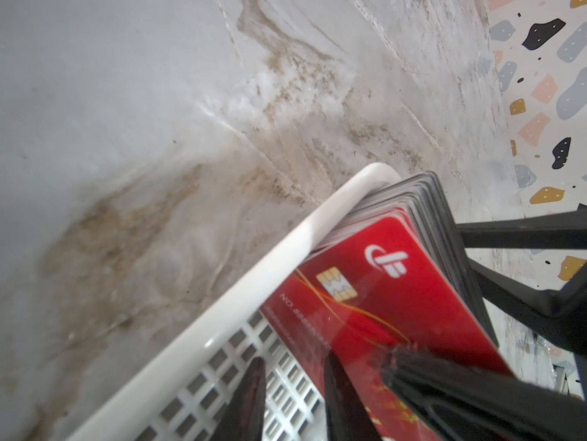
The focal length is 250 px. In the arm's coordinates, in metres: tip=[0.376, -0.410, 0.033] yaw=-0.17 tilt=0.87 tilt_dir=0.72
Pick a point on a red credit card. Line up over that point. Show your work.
Red credit card: at (364, 311)
Where the gripper would land: (279, 361)
Error right in the picture: about 0.001 m
Error up in the picture: about 0.024 m
Picture right, in the arm's axes = (cos(yaw), sin(yaw)) = (cos(-0.17), sin(-0.17)) = (0.986, -0.169)
Picture up, in the arm's axes = (-sin(yaw), cos(yaw)) = (0.169, 0.986)
Move = error right * picture right + error up * picture up = 0.001 * (0.986, -0.169) + 0.024 * (0.169, 0.986) = (0.005, 0.023) m
Target = tip + move = (0.376, -0.410) + (0.005, 0.023) = (0.381, -0.387) m
Length of the move = sqrt(0.005^2 + 0.023^2) = 0.024 m
Lined up already (within 0.02 m)? 0.024 >= 0.02, so no
